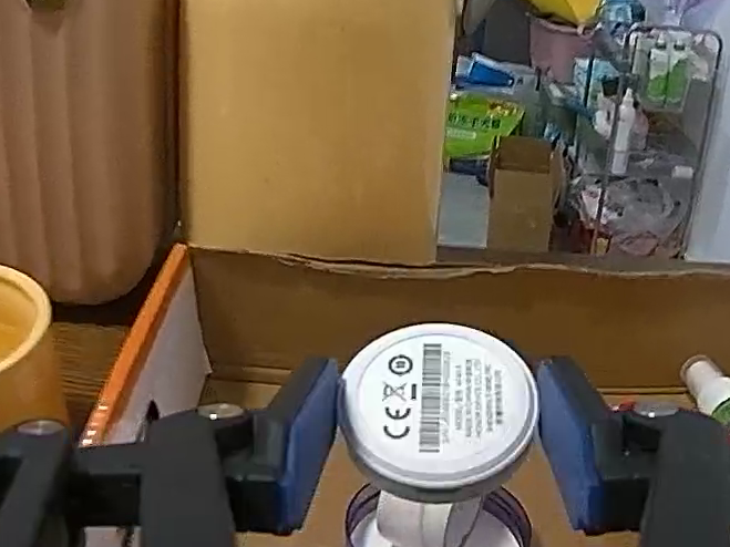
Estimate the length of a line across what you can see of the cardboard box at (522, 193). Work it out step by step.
Actual size: about 17.1 cm
Edge pixels: (489, 192), (556, 195)
Size in the image = sqrt((556 - 489)^2 + (195 - 192)^2) = 67 px
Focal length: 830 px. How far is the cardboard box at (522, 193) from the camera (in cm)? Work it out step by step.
Distance from the camera = focal length * actual size / size in the image = 830 * 17.1 / 67 = 211.8 cm
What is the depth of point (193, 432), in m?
0.099
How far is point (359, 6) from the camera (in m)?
0.361
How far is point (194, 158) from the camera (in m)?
0.389
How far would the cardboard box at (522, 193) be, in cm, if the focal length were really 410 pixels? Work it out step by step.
Distance from the camera = focal length * actual size / size in the image = 410 * 17.1 / 67 = 104.6 cm
